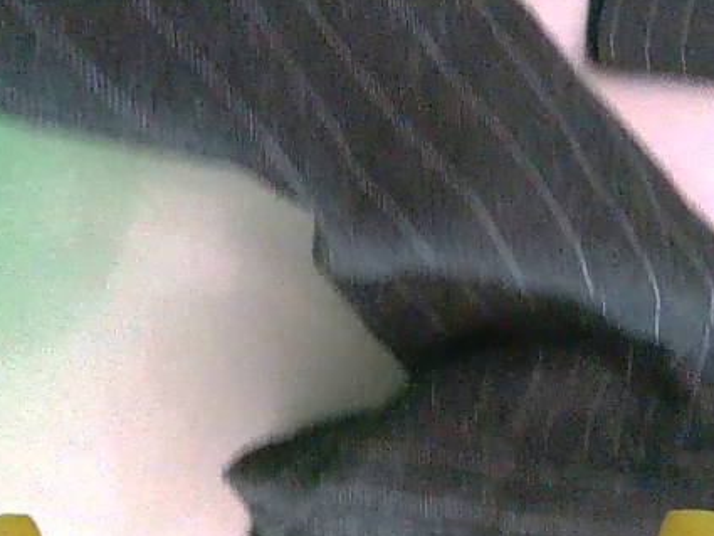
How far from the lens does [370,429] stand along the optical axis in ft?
0.503

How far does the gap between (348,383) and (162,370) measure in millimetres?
57

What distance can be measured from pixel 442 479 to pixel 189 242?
0.100m

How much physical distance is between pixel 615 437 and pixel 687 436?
0.029 m

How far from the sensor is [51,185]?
190 millimetres

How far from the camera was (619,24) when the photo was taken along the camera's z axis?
20.6 centimetres

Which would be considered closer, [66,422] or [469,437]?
[469,437]

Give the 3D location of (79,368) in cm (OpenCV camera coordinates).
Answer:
(-8.3, 3.0, 19.4)

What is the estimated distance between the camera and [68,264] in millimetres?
192

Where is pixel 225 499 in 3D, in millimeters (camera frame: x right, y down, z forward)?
(-41, 72, 201)

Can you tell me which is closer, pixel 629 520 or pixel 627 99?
pixel 629 520

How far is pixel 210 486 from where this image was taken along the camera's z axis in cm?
20.1

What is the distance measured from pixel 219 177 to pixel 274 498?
95 mm

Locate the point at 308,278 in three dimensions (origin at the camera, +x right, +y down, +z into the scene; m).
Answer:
(-0.015, 0.003, 0.201)

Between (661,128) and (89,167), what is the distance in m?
0.175

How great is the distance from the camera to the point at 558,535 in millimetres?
159

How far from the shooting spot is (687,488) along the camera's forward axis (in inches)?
7.35

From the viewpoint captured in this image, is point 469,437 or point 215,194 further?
point 215,194

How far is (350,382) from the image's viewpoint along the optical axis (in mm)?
204

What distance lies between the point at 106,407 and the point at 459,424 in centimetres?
10.7

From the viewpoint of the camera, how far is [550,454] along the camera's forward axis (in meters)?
0.166
